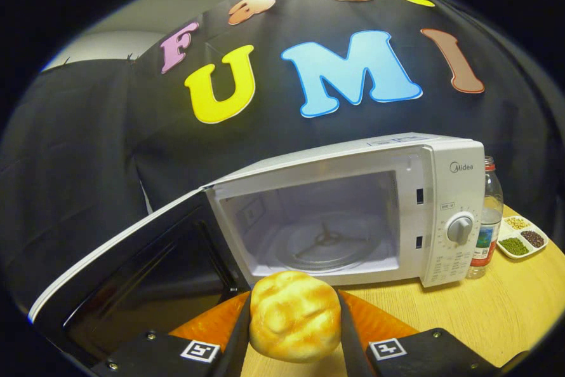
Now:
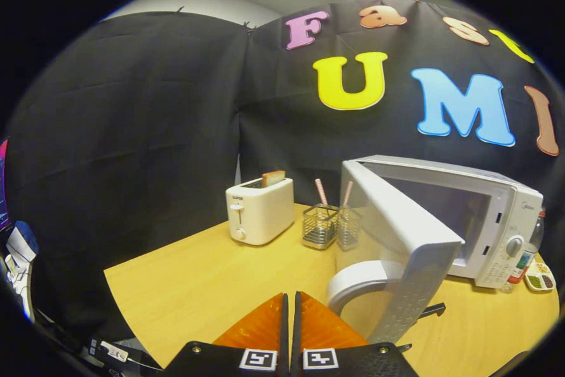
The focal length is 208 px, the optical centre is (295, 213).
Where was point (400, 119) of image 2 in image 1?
[282, 110]
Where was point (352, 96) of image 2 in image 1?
[224, 103]
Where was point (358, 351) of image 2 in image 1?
on the gripper
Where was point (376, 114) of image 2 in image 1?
[255, 114]
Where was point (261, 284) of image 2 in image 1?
hidden
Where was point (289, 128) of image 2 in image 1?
[178, 157]
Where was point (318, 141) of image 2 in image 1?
[207, 162]
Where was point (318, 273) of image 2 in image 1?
hidden
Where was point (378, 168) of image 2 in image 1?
[226, 187]
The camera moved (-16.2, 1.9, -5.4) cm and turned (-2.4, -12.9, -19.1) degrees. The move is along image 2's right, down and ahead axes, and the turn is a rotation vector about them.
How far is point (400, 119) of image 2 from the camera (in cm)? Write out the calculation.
Match in image 1: (282, 110)
Lens distortion: too large to triangulate
Depth ~ 57.4 cm
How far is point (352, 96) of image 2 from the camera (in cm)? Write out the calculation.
Match in image 1: (224, 103)
Lens distortion: too large to triangulate
Depth ~ 63.8 cm
